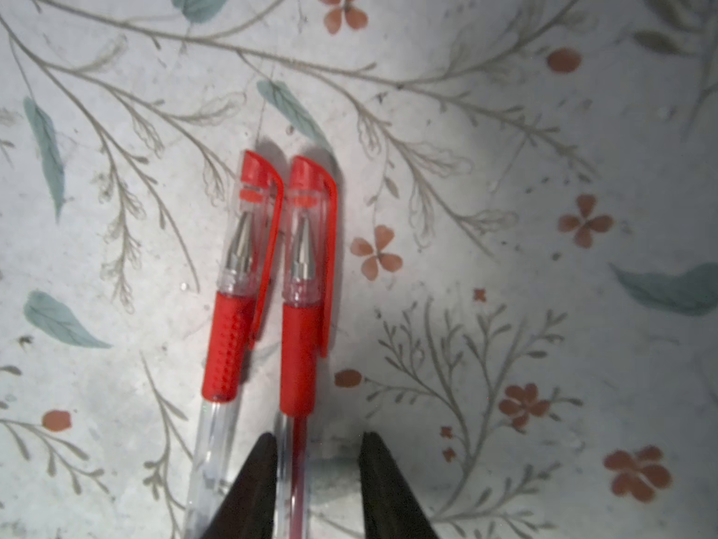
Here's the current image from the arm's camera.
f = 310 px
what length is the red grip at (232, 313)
close to 29mm
